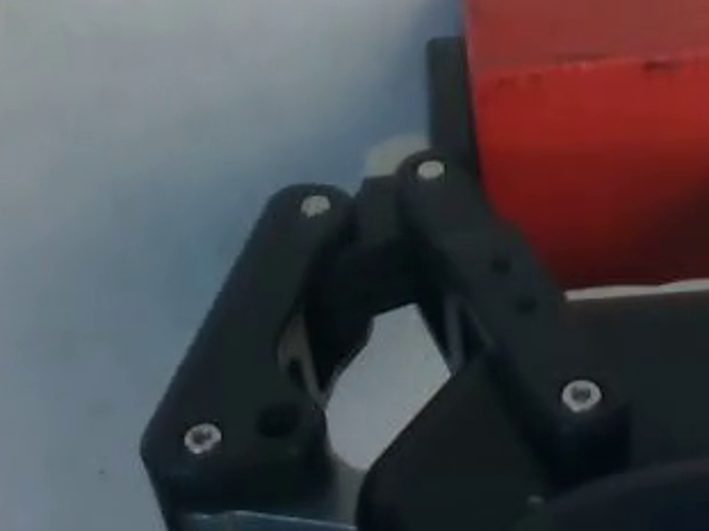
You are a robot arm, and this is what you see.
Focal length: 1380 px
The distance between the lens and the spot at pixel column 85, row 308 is 29.3 cm.
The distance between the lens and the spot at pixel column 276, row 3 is 25.7 cm.
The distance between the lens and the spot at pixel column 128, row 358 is 30.0 cm.
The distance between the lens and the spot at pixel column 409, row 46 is 26.3 cm.
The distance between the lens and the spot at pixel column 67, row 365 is 30.1 cm.
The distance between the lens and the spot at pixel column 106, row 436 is 31.2 cm.
